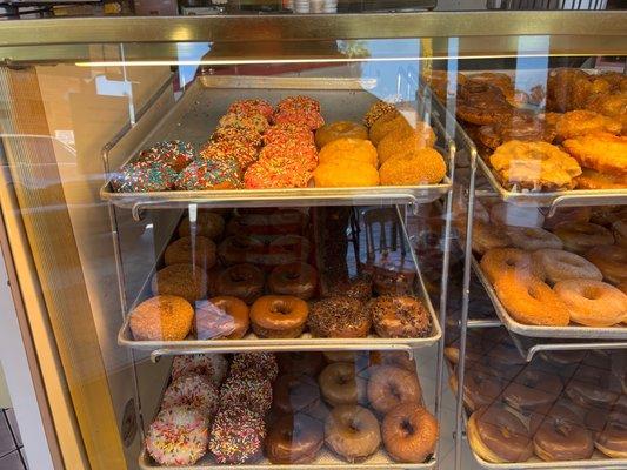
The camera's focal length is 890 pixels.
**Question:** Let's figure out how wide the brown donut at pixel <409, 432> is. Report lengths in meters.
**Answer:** Approximately 0.08 m.

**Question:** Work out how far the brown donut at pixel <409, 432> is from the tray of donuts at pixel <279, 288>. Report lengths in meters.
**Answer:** Approximately 0.27 m.

